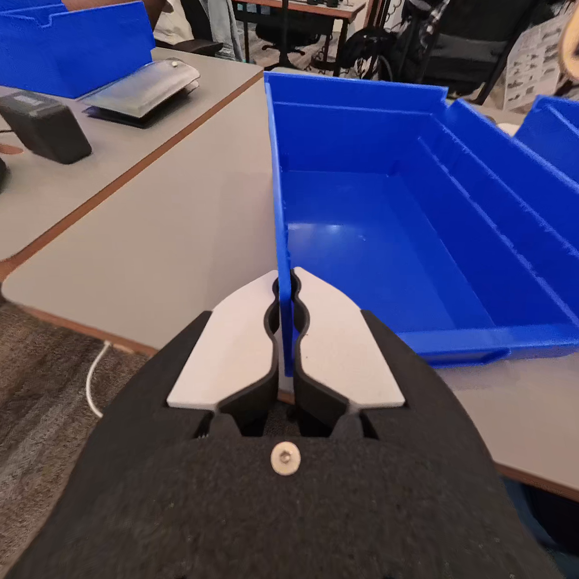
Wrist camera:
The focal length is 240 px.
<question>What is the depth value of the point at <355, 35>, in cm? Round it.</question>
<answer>Roughly 181 cm.</answer>
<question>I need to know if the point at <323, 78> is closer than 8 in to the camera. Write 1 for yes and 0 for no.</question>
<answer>0</answer>
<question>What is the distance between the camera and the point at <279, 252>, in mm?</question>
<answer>It's 123 mm away.</answer>
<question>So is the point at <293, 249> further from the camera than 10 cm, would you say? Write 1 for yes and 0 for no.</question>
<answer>1</answer>
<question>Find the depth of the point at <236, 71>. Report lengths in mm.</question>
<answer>Somewhere near 602 mm.</answer>
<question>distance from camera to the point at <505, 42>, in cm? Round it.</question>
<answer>Estimated at 131 cm.</answer>
